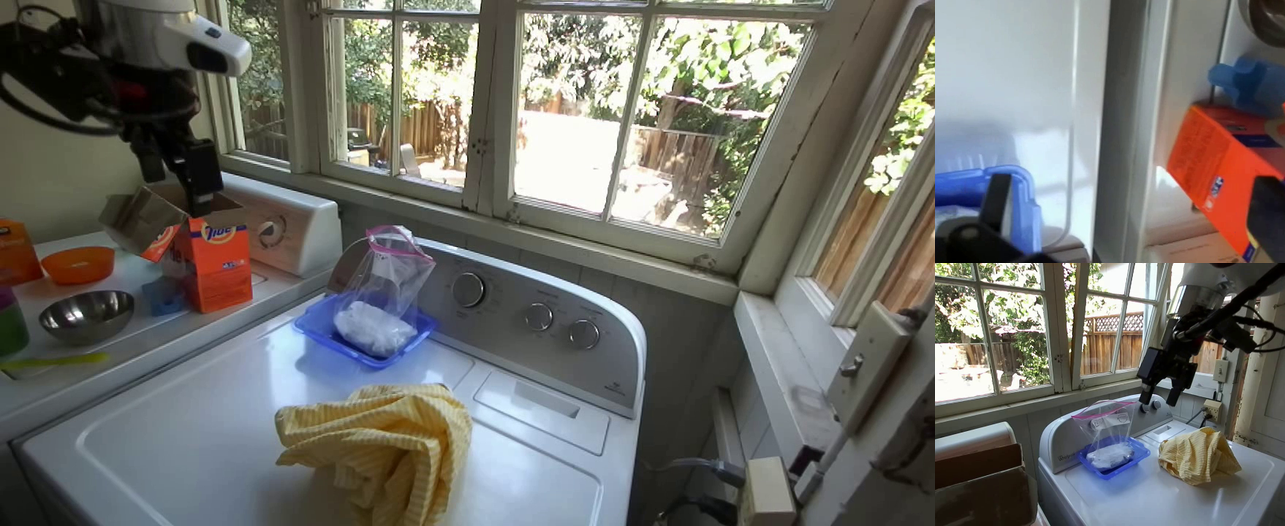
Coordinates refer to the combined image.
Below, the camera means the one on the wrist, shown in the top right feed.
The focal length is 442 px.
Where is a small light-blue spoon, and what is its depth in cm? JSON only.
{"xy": [1257, 84], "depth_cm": 52.5}
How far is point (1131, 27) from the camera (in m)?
0.52
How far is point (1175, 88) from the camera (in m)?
0.54
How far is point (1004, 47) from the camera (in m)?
0.46
